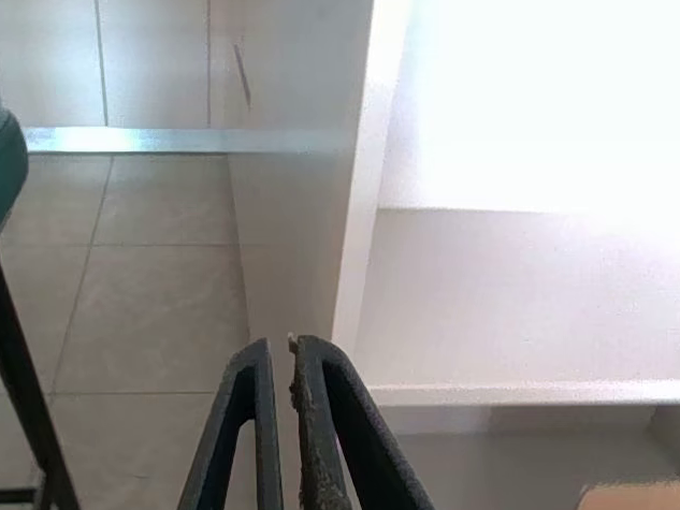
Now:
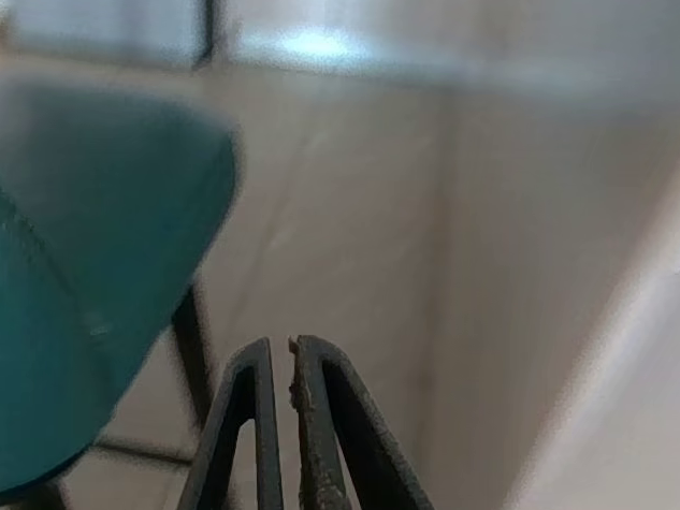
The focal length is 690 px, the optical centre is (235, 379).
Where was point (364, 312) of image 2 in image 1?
[181, 349]
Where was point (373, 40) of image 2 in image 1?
[142, 130]
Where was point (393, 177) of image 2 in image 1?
[184, 237]
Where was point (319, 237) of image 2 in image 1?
[125, 294]
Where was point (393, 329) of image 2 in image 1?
[210, 358]
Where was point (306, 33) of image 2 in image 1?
[80, 131]
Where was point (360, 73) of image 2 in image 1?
[136, 159]
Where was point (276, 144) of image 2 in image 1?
[69, 224]
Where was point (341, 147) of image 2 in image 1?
[131, 219]
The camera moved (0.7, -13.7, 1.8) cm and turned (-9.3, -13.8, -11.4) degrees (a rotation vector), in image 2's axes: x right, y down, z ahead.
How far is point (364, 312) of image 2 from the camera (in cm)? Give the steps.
Match in image 1: (181, 349)
Lens distortion: small
Without the rotation = (181, 349) rotated by (9.3, 13.8, 11.4) degrees = (367, 241)
Parallax in y = 241 - 312 = -71 px
Pixels from centre = 241 - 379 = -138 px
Depth = (focal length * move down - pixels from centre * move ahead) / parallax = (690 * (-13.7) - (-138) * 1.8) / (-71) = (-9453 - (-248.4)) / (-71) = -9204.6 / (-71) = 129.6 cm
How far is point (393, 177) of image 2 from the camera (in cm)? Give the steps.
Match in image 1: (184, 237)
Lens distortion: small
Without the rotation = (184, 237) rotated by (9.3, 13.8, 11.4) degrees = (395, 121)
Parallax in y = 121 - 177 = -56 px
Pixels from centre = 121 - 379 = -258 px
Depth = (focal length * move down - pixels from centre * move ahead) / parallax = (690 * (-13.7) - (-258) * 1.8) / (-56) = (-9453 - (-464.4)) / (-56) = -8988.6 / (-56) = 160.5 cm
